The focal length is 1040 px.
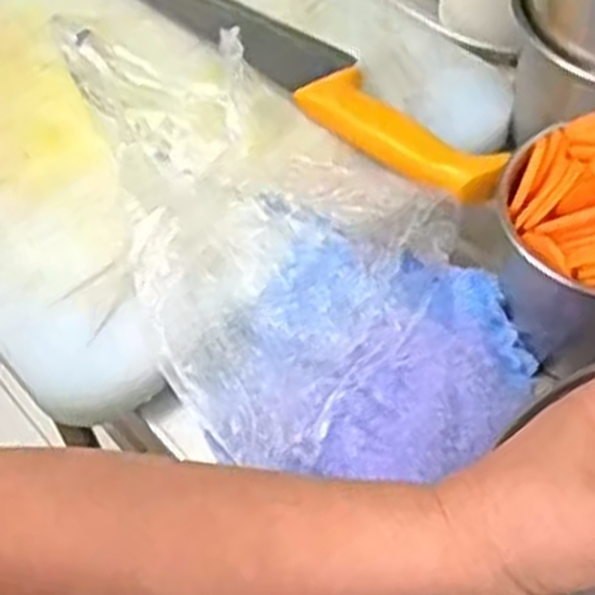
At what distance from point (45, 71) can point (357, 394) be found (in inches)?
13.25

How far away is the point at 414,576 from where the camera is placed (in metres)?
0.334

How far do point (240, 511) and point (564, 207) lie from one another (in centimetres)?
23.0

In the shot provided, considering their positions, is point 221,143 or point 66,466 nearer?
point 66,466

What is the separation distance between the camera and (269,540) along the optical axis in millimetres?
334

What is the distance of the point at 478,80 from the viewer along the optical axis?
27.08 inches

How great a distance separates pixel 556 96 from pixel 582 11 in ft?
0.186

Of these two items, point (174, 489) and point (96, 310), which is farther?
point (96, 310)

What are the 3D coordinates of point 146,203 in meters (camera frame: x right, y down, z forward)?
(-0.086, -0.053, 0.588)

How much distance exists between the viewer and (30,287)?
571 mm

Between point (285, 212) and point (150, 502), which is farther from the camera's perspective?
point (285, 212)

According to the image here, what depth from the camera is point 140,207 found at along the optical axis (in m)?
0.583

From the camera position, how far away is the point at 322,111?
24.67 inches

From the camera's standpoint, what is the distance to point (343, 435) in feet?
1.603

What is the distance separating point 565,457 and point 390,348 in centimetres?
18.3

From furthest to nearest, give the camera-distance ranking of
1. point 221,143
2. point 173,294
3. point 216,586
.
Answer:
point 221,143 > point 173,294 > point 216,586

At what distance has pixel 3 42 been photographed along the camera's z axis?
2.362ft

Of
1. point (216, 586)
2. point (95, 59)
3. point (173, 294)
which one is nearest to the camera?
point (216, 586)

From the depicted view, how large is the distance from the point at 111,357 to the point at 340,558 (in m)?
0.236

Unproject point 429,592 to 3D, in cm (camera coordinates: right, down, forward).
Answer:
(4.4, 9.8, 34.0)

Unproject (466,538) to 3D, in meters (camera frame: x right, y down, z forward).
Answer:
(0.055, 0.078, 0.333)

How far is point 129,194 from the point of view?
1.963ft

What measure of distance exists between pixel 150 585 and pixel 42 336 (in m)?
0.252
